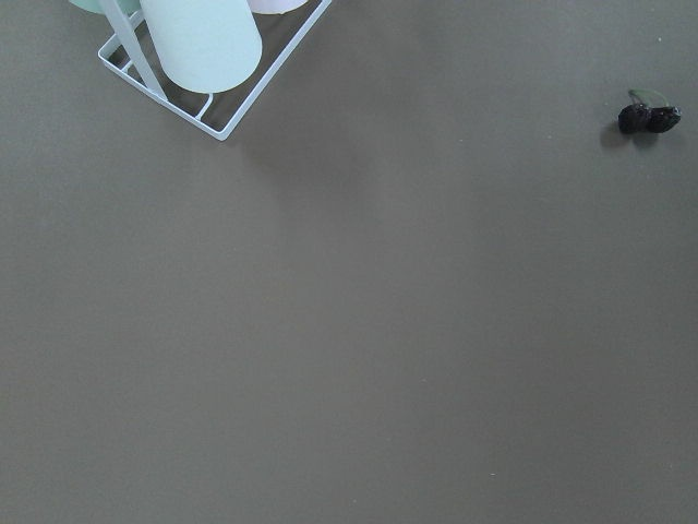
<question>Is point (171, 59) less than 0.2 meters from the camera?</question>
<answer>No.</answer>
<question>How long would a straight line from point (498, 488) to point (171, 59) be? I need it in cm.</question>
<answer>The 3D distance between point (498, 488) and point (171, 59) comes to 40.6 centimeters.</answer>
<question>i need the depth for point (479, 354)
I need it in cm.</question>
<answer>From the lens, point (479, 354) is about 42.8 centimeters away.</answer>
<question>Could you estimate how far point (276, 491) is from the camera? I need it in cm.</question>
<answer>From the viewpoint of this photo, point (276, 491) is 39.6 centimeters away.</answer>
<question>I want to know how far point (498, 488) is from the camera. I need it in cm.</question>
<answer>From the lens, point (498, 488) is about 40.8 centimeters away.</answer>
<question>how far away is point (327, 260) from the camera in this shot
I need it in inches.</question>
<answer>Point (327, 260) has a depth from the camera of 17.2 inches.</answer>
